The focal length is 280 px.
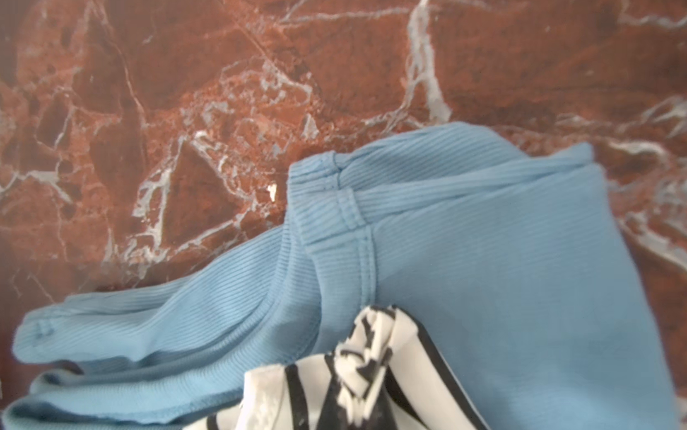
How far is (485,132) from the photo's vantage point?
0.088 metres

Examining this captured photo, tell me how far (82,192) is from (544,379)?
0.210 metres

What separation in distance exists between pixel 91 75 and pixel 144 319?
0.360 feet

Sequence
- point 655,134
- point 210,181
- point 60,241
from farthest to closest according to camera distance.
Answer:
point 60,241
point 210,181
point 655,134

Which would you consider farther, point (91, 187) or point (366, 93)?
point (91, 187)

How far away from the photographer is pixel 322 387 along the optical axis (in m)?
0.085

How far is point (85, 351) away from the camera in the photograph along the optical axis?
5.07 inches

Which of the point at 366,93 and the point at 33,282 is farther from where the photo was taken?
the point at 33,282

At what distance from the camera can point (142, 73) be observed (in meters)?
0.131

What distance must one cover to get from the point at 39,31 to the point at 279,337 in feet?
0.590

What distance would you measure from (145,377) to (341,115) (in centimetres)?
13.6

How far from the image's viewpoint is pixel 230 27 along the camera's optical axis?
12.0cm

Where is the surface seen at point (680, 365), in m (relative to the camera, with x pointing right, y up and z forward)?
(0.115, -0.048, 0.090)

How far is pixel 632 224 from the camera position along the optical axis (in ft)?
0.297

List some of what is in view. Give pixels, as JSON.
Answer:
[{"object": "blue ribbed garment", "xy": [482, 276]}]

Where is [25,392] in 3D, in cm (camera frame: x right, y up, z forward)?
(-18.4, -9.6, 16.5)

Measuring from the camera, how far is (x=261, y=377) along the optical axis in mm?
88

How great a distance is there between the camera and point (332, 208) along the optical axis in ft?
0.297
